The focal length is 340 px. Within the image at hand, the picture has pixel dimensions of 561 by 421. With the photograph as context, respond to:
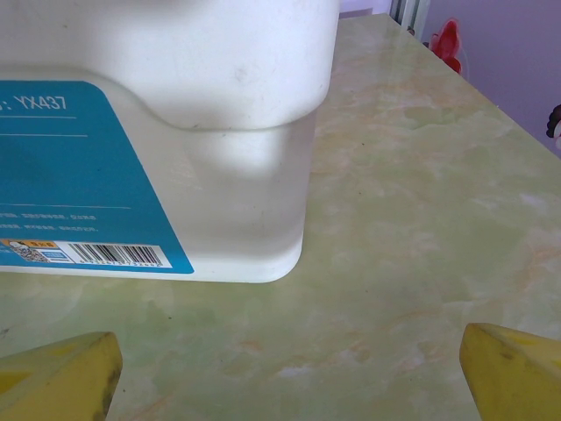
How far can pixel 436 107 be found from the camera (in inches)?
10.85

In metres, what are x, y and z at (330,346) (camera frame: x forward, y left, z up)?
(0.154, -0.022, -0.061)

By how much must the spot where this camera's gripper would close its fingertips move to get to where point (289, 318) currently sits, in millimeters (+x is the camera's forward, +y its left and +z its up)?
(71, -1, -15)

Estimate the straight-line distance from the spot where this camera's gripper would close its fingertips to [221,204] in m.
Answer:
0.05

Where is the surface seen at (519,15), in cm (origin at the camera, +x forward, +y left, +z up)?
(30.4, -21.3, 17.6)

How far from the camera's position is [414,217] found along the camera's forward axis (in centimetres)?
20.2

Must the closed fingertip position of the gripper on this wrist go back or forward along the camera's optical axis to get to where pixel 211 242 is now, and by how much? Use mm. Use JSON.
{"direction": "forward", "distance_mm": 47}

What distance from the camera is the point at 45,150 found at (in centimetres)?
10.2

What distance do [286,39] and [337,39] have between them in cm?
33.5

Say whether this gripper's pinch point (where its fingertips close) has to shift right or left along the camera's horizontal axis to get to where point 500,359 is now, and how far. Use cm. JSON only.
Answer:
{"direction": "right", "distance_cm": 4.8}

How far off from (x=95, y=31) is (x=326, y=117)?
219 mm

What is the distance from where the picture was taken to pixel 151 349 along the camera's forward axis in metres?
0.16

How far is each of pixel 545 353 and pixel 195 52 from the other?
98mm

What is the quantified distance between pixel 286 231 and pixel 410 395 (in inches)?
3.35

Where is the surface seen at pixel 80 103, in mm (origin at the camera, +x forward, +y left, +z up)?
(87, 52, 28)

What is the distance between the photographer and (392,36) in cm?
36.8

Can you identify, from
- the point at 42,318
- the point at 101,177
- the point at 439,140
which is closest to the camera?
the point at 101,177

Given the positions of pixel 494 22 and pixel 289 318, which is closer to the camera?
pixel 289 318

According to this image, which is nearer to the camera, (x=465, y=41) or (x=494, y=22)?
(x=494, y=22)

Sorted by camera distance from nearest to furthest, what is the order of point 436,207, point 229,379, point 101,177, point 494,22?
point 101,177, point 229,379, point 436,207, point 494,22

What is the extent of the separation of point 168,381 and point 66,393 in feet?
0.27

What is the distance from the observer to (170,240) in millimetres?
139

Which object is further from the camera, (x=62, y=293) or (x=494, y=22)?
(x=494, y=22)

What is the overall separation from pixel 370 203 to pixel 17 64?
177mm

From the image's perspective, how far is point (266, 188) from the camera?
11.2 centimetres

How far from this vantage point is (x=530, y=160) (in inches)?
9.05

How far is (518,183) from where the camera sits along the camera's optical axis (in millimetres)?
216
